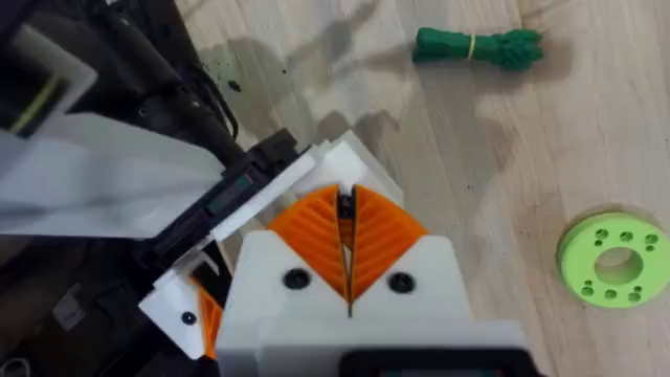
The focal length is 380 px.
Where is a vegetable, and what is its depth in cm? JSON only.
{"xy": [476, 47], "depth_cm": 31.2}
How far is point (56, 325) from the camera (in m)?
1.507
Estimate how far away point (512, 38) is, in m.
0.307
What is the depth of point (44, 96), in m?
0.105
